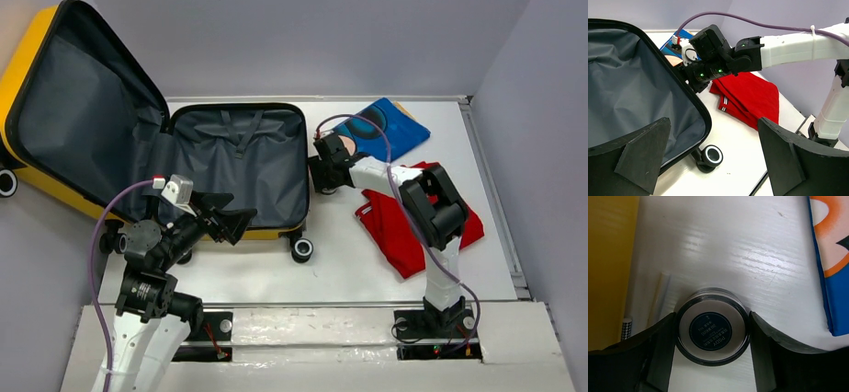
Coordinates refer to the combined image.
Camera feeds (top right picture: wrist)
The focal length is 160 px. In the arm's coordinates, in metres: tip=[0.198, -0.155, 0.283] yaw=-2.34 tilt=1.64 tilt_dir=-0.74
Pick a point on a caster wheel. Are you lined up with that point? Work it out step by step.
Caster wheel: pixel (712, 155)
Going straight down, the gripper lands at: (663, 191)
Error right in the picture: about 0.095 m
Error up in the picture: about 0.081 m
Picture right, in the arm's axes = (cos(yaw), sin(yaw)) = (cos(-2.34), sin(-2.34)) = (-0.696, -0.718)
Picture up, in the arm's axes = (-sin(yaw), cos(yaw)) = (0.718, -0.696)
Move = error right * picture right + error up * picture up = 0.095 * (-0.696, -0.718) + 0.081 * (0.718, -0.696) = (-0.008, -0.125) m
Goal = tip + move = (0.198, -0.155) + (-0.008, -0.125) = (0.190, -0.280) m
Distance to move = sqrt((-0.008)^2 + (-0.125)^2) = 0.125 m
Lined up (within 0.02 m)? 0.125 >= 0.02, so no
